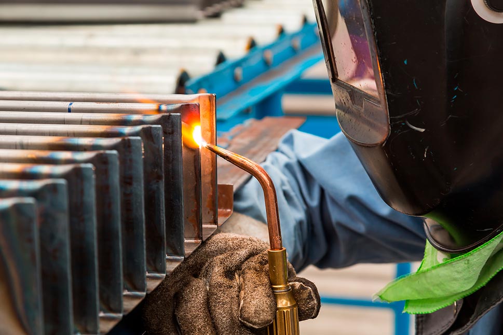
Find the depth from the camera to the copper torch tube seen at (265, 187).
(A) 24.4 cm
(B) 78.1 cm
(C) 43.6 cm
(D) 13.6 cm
(B) 78.1 cm
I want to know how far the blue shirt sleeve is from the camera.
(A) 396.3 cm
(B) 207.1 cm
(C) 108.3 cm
(C) 108.3 cm
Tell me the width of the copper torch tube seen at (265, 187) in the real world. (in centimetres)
0.9 cm.
